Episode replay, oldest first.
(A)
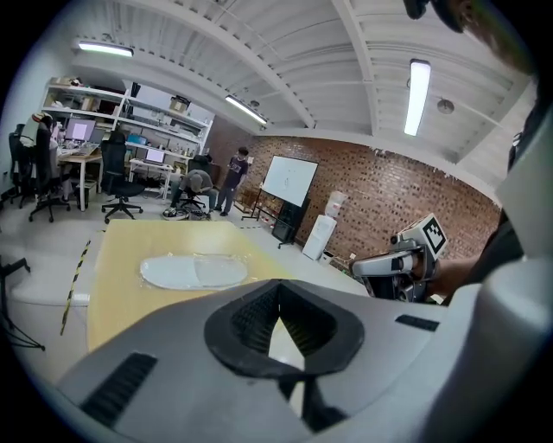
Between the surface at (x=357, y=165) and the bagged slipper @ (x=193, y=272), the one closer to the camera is the bagged slipper @ (x=193, y=272).
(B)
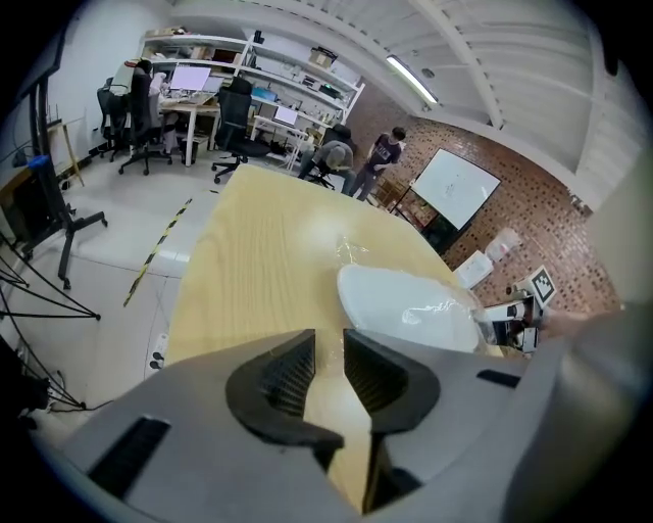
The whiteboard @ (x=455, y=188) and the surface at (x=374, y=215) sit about 2.27 m from each other.
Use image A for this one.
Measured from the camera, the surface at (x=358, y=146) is 2.18 m away.
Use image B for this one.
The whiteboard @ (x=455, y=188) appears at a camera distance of 1.70 m.
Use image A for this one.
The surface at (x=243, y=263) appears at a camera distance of 0.45 m.
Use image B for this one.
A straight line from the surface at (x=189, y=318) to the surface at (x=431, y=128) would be 4.31 m long.
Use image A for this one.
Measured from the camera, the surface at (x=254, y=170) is 3.92 m away.
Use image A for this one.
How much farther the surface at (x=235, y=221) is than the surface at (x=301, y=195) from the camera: 0.39 m.
